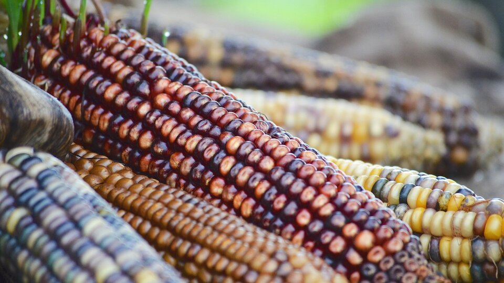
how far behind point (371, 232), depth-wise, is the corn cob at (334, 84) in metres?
Roughly 0.158 m.
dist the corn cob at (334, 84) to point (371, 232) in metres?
0.166 m
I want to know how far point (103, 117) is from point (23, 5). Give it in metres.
About 0.045 m, straight-line.
